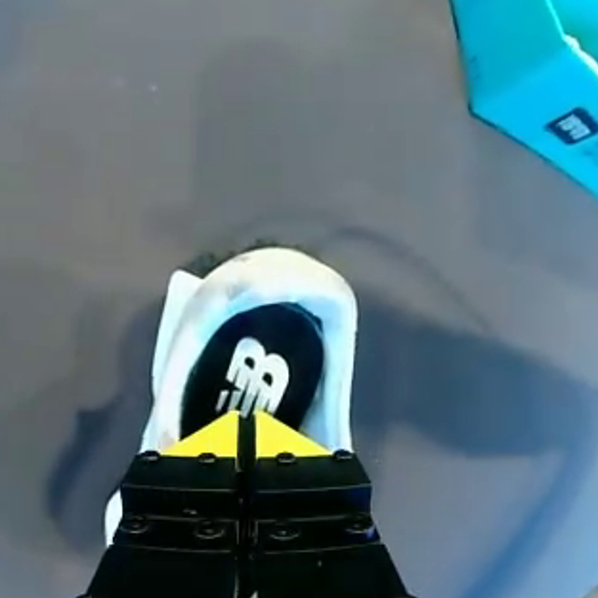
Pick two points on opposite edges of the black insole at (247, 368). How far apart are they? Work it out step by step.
Actual span ≈ 5.4 cm
Edges: (192, 373), (322, 362)
Span in the image = √((322 − 192)² + (373 − 362)²) = 130 px
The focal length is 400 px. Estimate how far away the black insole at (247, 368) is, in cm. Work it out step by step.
Distance from the camera = focal length × actual span ÷ span in the image = 400 × 5.4 ÷ 130 = 16.6 cm
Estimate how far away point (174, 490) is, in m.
0.074
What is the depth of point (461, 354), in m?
0.295
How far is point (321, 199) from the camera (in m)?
0.283
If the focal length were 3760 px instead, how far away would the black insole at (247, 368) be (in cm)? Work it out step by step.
Distance from the camera = focal length × actual span ÷ span in the image = 3760 × 5.4 ÷ 130 = 156.2 cm
